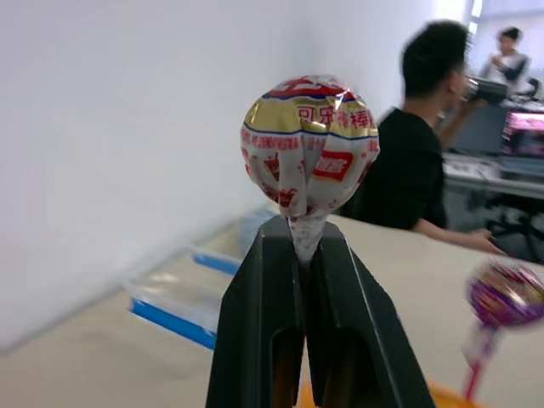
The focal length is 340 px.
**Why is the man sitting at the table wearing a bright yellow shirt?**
His shirt is black, not yellow.

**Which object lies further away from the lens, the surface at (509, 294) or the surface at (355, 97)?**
The surface at (509, 294).

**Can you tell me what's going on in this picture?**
A dark gripper holds a wrapped lollipop by its stick above a pale table, with another lollipop nearby and people in an office-like room behind.

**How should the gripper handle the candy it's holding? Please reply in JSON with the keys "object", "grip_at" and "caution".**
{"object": "wrapped lollipop", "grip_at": "the stick, just below the candy head", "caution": "squeeze gently so the stick doesn't bend and the wrapper doesn't tear"}

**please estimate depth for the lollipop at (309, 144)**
About 6.7cm.

